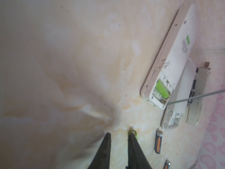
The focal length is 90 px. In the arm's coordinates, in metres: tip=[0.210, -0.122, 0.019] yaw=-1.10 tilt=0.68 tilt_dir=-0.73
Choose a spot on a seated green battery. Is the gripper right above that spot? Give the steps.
Seated green battery: at (162, 89)
Going straight down, the gripper lands at: (110, 131)
Offset right in the image ≈ 0.074 m
Offset up in the image ≈ 0.034 m
Image right, in the arm's axes = (cos(yaw), sin(yaw)) = (cos(-1.10), sin(-1.10)) = (0.454, -0.891)
Image up, in the arm's axes = (-sin(yaw), cos(yaw)) = (0.891, 0.454)
Move = offset right × image right + offset up × image up = 0.074 × (0.454, -0.891) + 0.034 × (0.891, 0.454) = (0.064, -0.050) m
New position = tip + move = (0.210, -0.122) + (0.064, -0.050) = (0.274, -0.172) m
Length of the move = √(0.064² + (-0.050)²) = 0.081 m
Lined up (within 0.02 m)? 0.081 ≥ 0.02, so no
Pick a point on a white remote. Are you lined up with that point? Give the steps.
White remote: at (177, 56)
Going straight down, the gripper lands at: (110, 131)
Offset right in the image ≈ 0.097 m
Offset up in the image ≈ 0.076 m
Image right, in the arm's axes = (cos(yaw), sin(yaw)) = (cos(-1.10), sin(-1.10)) = (0.454, -0.891)
Image up, in the arm's axes = (-sin(yaw), cos(yaw)) = (0.891, 0.454)
Move = offset right × image right + offset up × image up = 0.097 × (0.454, -0.891) + 0.076 × (0.891, 0.454) = (0.112, -0.052) m
New position = tip + move = (0.210, -0.122) + (0.112, -0.052) = (0.322, -0.174) m
Length of the move = √(0.112² + (-0.052)²) = 0.123 m
Lined up (within 0.02 m)? 0.123 ≥ 0.02, so no
